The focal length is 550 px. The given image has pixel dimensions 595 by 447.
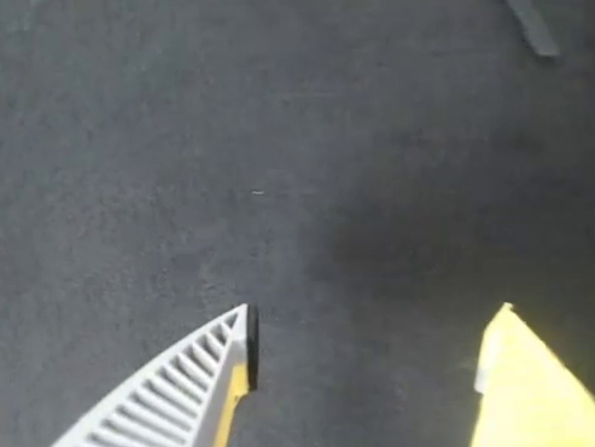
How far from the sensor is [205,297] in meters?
0.160

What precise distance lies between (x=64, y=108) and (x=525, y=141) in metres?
0.130

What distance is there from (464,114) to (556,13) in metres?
0.034

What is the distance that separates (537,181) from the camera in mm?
150

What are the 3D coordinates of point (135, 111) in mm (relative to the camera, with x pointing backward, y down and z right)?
(-158, -32, -47)

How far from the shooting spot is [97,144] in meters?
0.160

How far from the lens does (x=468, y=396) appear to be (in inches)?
6.14

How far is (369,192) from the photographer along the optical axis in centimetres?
15.4

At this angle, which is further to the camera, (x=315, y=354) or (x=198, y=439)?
(x=315, y=354)

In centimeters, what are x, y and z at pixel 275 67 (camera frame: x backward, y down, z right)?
(-15.3, -4.3, -0.6)

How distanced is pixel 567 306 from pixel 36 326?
0.154 m

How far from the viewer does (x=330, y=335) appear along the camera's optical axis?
158mm

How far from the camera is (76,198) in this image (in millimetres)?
162

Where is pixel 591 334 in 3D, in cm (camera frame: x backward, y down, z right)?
(-15.2, 3.0, 8.0)

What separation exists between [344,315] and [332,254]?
0.018m

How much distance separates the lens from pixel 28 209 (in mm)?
164

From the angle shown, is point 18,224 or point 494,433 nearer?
point 494,433

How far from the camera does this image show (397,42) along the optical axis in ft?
0.492

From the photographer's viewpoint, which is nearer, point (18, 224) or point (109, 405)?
point (109, 405)

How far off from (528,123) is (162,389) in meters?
0.114

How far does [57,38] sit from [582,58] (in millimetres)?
144
